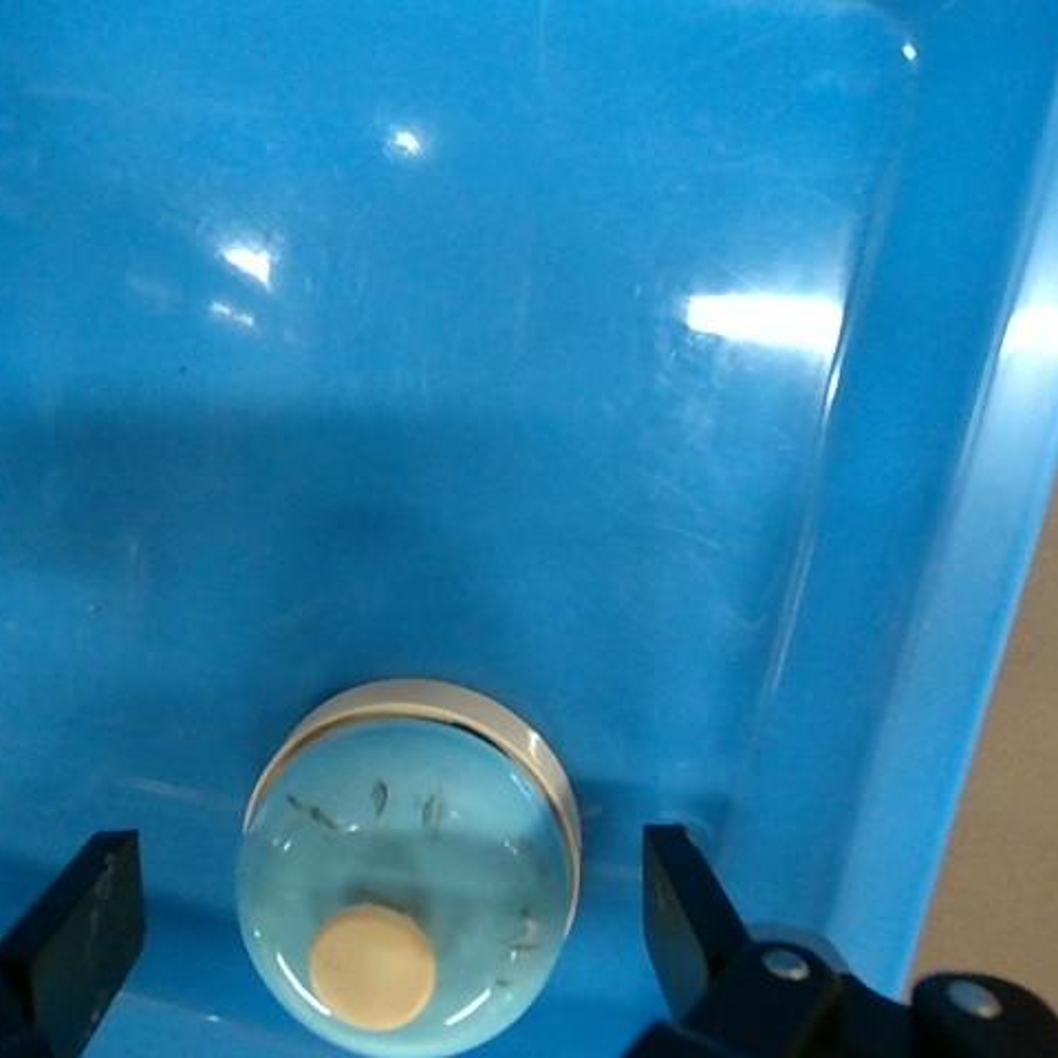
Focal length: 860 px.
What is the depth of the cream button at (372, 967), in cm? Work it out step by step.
True size: about 2.0 cm
Endpoints: (311, 947), (432, 987)
Size in pixels = sqrt((432 - 311)^2 + (987 - 947)^2) = 127 px
Distance = focal length * true size / size in pixels = 860 * 2.0 / 127 = 13.5 cm
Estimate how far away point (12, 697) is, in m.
0.182
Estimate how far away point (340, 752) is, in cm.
14.7
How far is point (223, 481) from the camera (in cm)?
16.7
